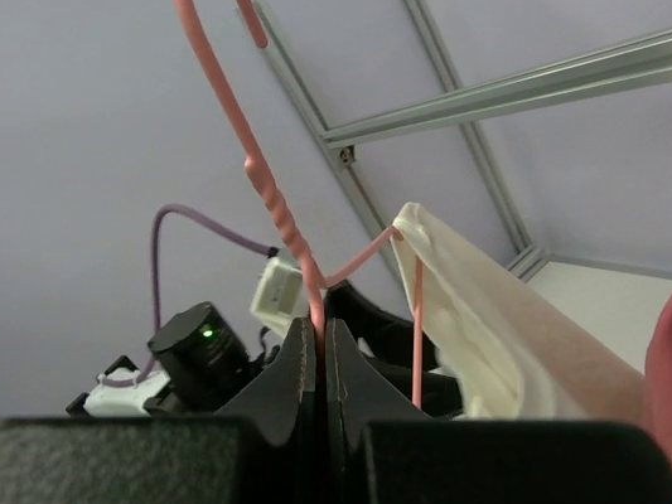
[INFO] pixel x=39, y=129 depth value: 69.0cm
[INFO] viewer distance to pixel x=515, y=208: 111.4cm
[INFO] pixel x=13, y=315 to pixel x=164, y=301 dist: 21.7cm
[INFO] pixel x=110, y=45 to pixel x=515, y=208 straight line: 85.6cm
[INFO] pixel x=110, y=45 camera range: 71.1cm
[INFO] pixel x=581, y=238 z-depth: 100.9cm
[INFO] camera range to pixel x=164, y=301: 80.9cm
